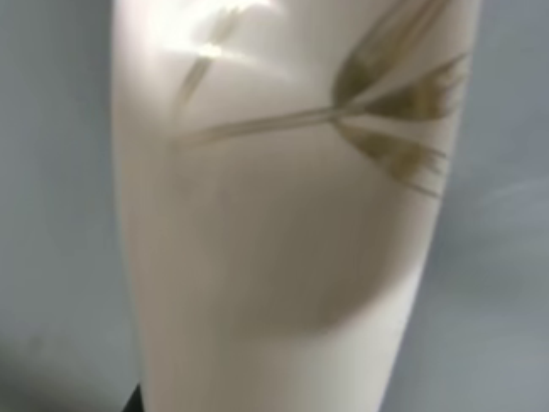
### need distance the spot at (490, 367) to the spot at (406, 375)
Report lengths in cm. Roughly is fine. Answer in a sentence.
I'd say 2 centimeters.

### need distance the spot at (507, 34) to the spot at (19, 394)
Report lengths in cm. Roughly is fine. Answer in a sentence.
I'd say 16 centimeters.

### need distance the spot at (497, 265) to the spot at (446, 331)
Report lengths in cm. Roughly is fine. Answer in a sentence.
I'd say 2 centimeters.

